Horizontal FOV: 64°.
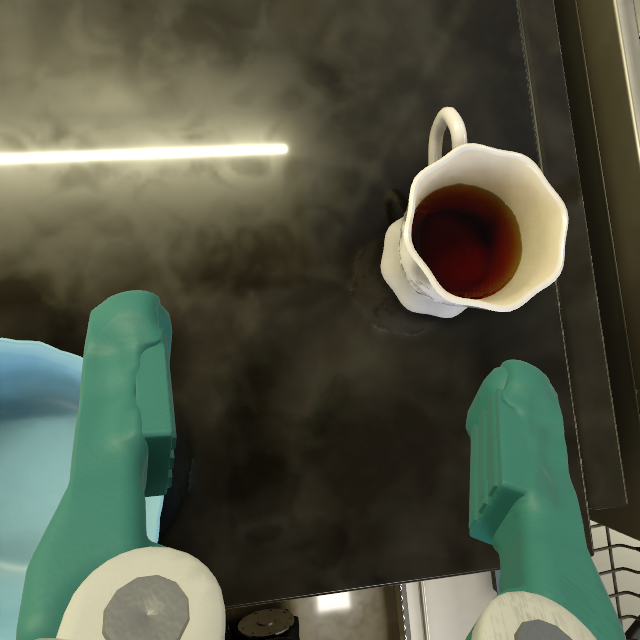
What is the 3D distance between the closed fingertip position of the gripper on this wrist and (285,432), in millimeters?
134

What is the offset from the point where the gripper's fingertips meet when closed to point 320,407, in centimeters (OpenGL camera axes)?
(-0.2, -3.3, -12.8)

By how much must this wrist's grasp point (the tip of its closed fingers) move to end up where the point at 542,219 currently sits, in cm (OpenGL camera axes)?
(9.3, 5.3, -9.5)

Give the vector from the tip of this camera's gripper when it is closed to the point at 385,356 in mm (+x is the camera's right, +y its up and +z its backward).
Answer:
(31, -8, -134)

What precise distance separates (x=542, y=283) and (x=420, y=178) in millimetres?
64

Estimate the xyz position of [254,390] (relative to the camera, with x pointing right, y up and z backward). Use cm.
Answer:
(-3.2, -3.4, -24.8)

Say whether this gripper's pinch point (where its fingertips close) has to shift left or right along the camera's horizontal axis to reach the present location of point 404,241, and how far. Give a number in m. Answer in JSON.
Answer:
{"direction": "right", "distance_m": 0.033}

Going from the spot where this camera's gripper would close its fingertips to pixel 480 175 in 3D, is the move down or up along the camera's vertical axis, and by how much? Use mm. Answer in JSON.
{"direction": "up", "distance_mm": 73}

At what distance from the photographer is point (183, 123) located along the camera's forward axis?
10.20 inches

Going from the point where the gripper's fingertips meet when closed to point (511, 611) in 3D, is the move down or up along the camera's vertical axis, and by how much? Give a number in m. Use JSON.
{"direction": "down", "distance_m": 0.029}

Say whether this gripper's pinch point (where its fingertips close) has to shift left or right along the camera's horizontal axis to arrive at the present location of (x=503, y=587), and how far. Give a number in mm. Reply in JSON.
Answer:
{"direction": "right", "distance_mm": 29}

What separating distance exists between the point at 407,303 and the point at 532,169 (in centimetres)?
8.3

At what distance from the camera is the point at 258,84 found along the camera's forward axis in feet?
0.873

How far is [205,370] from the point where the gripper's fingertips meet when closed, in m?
0.137

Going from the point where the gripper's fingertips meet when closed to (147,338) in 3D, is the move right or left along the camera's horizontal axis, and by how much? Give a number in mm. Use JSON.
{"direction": "left", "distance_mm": 36}

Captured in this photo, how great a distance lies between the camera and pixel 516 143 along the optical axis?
279mm

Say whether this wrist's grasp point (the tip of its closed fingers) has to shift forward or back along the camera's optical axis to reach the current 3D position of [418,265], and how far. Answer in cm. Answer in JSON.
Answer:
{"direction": "forward", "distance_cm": 7.7}

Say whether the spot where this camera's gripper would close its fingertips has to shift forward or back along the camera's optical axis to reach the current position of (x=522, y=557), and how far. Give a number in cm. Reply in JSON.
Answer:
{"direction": "back", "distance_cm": 4.1}

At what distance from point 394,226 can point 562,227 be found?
0.080m

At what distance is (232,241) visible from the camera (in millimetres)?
255
